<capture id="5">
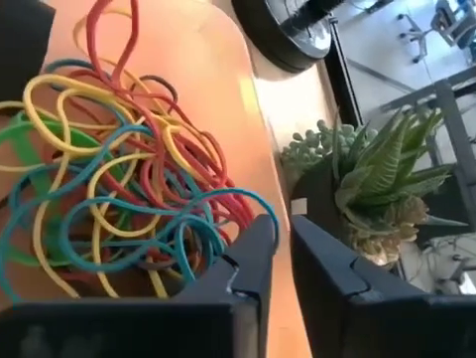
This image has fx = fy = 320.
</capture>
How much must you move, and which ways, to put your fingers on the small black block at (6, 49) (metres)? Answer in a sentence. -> 0.104m to the left, 0.058m up and 0.032m forward to get there.
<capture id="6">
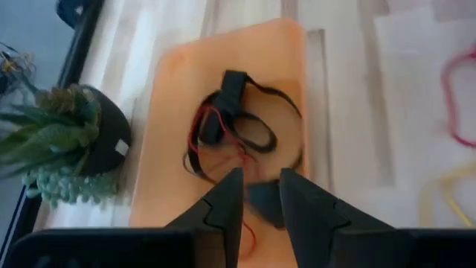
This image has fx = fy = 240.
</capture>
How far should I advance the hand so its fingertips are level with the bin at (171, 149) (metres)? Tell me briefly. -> Roughly 0.101m.
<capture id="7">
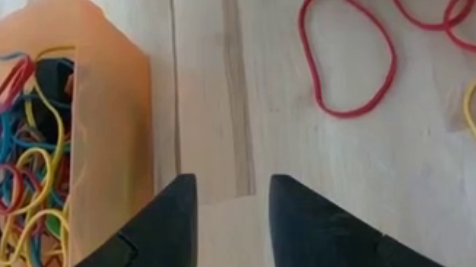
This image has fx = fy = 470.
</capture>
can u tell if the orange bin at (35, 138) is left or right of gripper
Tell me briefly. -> The orange bin at (35, 138)? left.
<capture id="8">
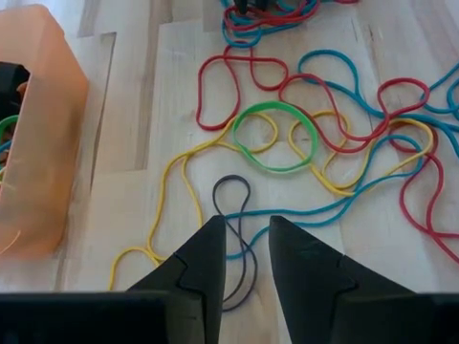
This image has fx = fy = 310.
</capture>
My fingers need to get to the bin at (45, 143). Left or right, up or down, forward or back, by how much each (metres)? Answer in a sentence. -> Move the gripper 0.130m to the left, 0.004m up and 0.108m forward.
